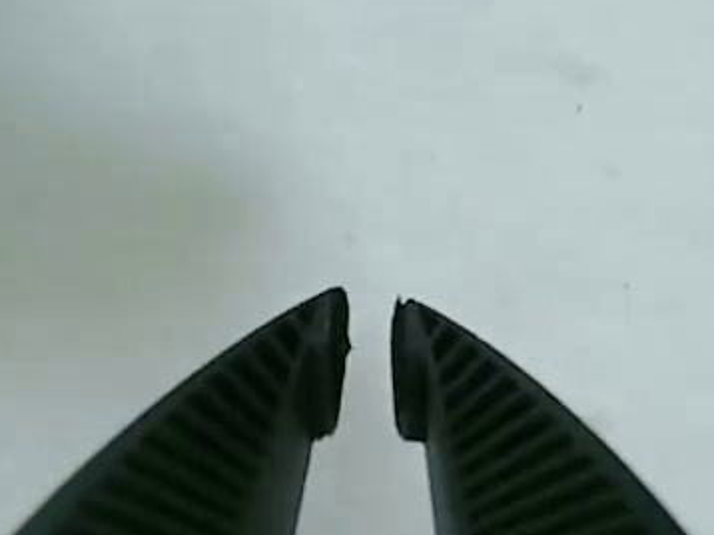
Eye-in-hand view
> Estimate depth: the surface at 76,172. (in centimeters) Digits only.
16
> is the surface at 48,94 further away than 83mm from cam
yes
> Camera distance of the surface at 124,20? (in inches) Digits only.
6
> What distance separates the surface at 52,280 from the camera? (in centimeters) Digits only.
17
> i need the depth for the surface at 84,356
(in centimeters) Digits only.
17
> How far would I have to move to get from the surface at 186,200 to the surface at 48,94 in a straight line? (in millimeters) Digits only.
29
